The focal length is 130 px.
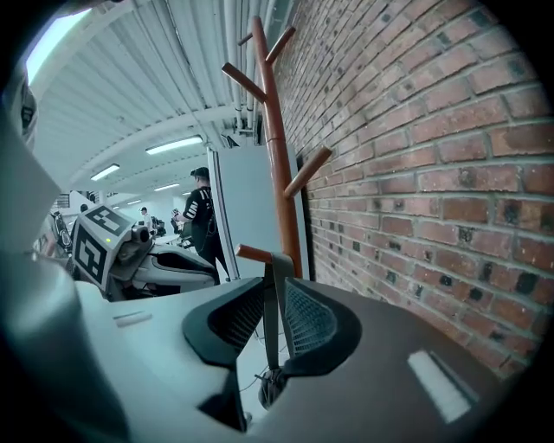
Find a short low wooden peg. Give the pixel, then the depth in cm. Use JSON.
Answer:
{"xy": [249, 252], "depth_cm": 16.1}

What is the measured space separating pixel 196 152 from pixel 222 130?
4.704 ft

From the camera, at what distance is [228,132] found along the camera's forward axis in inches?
96.88

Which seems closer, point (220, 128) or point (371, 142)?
point (371, 142)

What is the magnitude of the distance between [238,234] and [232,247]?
0.100 metres

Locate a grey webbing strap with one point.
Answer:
(271, 298)

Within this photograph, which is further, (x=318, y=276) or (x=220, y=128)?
(x=220, y=128)

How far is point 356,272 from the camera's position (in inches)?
19.85

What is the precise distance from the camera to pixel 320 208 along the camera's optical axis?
0.743m

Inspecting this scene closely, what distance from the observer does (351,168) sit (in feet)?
1.458

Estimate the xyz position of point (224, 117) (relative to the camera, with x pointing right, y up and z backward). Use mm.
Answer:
(-917, 1766, -1847)

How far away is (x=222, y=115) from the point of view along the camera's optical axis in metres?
1.800

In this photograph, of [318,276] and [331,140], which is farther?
[318,276]

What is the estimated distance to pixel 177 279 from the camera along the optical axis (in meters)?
0.125

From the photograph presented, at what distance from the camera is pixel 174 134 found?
2050 millimetres

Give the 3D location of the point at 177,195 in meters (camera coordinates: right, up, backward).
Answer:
(-4.213, 0.994, -4.714)

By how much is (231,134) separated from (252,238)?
271.4cm

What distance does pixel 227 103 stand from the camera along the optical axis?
67.32 inches

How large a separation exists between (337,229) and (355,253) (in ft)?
0.505
